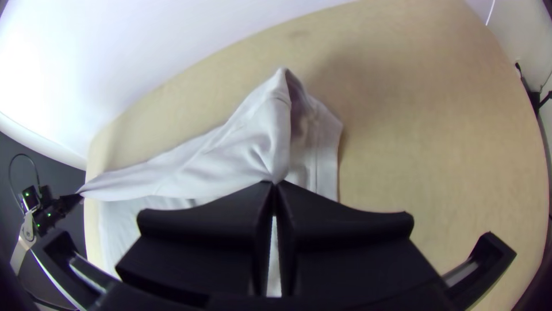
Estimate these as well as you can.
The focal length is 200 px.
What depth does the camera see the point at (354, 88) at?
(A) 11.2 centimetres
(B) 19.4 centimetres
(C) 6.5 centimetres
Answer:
(B)
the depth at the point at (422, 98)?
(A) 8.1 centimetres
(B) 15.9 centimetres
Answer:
(B)
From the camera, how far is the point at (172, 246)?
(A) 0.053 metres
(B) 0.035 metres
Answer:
(B)
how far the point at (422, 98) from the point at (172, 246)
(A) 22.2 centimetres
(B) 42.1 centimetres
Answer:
(A)
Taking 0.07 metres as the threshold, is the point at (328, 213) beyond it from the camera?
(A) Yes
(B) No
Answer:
(B)
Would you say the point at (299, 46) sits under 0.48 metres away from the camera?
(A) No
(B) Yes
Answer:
(B)
